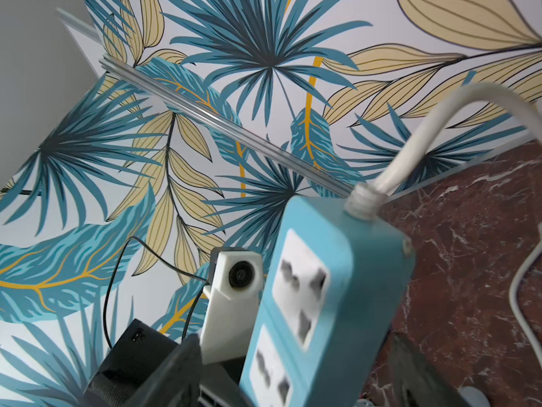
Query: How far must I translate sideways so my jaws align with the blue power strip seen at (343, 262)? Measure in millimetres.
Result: Right by 15 mm
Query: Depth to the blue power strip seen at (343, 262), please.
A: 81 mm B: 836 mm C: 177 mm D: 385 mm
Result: A
